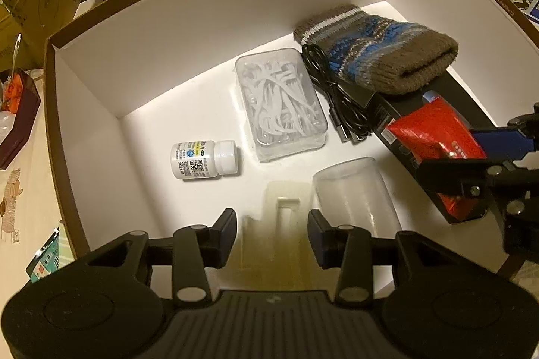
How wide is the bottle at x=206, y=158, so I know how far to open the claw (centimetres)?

2.7 centimetres

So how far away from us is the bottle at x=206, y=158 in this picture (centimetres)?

19.3 centimetres

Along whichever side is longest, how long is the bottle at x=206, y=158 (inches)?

1.9 inches

